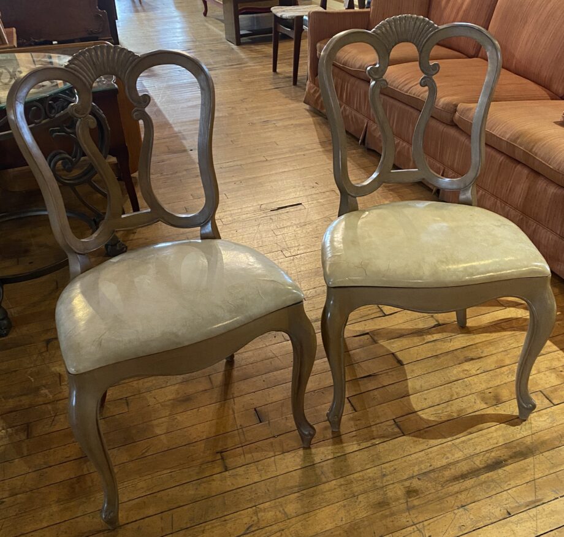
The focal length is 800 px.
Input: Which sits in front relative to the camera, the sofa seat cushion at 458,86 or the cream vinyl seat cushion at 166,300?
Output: the cream vinyl seat cushion
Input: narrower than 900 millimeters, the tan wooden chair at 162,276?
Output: yes
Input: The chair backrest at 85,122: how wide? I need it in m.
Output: 0.408 meters
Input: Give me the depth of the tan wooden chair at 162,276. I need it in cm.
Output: 166.0 centimeters
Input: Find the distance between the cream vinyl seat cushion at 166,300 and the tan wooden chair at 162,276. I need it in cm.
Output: 7.9 centimeters
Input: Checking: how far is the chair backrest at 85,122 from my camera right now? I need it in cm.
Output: 169.3 centimeters
